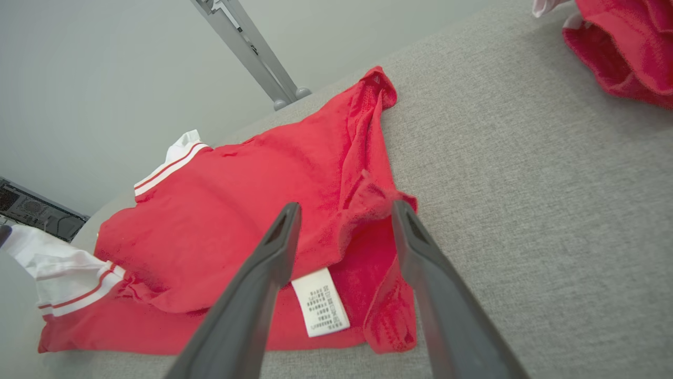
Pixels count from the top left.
Prompt: So how long's the white care label? Answer in centimeters. Return JSON.
Response: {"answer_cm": 3.3}

